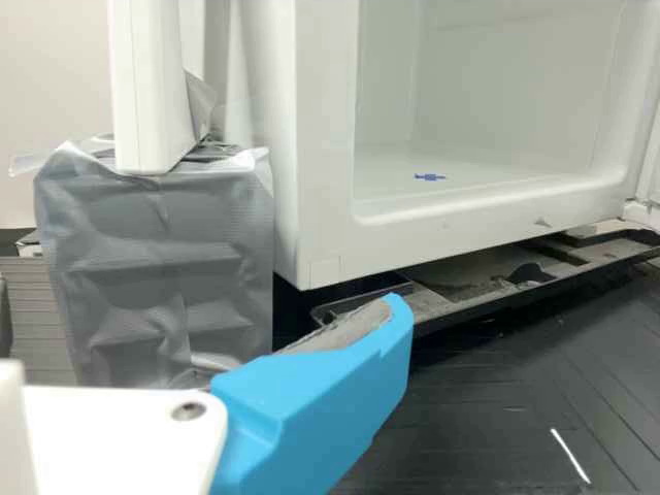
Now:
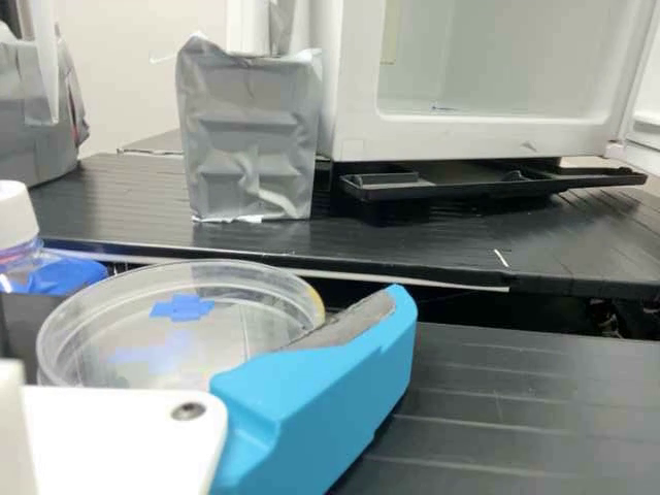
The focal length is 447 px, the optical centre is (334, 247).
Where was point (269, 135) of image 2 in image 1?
[200, 278]
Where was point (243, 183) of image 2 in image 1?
[166, 348]
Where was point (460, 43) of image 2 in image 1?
[428, 81]
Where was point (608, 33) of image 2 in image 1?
[617, 73]
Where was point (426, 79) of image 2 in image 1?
[392, 122]
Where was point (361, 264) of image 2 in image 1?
out of view
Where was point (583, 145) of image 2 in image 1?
[599, 210]
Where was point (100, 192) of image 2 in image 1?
out of view
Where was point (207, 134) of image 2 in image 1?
[99, 290]
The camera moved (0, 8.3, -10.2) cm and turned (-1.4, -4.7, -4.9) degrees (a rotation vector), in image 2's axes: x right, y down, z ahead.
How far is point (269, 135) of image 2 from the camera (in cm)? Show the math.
Same point in image 1: (200, 278)
Lens distortion: small
Without the rotation = (200, 278) rotated by (1.4, 4.7, 4.9) degrees = (238, 257)
Parallax in y = 257 - 135 = 122 px
Pixels from centre = 257 - 247 = 10 px
Depth = (focal length × move down - pixels from centre × move ahead) / parallax = (447 × 8.3 - 10 × (-10.2)) / 122 = (3710.1 - (-102)) / 122 = 3812.1 / 122 = 31.2 cm
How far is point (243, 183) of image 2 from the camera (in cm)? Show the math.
Same point in image 1: (166, 348)
Lens distortion: small
Without the rotation = (166, 348) rotated by (1.4, 4.7, 4.9) degrees = (200, 321)
Parallax in y = 321 - 183 = 138 px
Pixels from centre = 321 - 247 = 74 px
Depth = (focal length × move down - pixels from centre × move ahead) / parallax = (447 × 8.3 - 74 × (-10.2)) / 138 = (3710.1 - (-754.8)) / 138 = 4464.9 / 138 = 32.4 cm
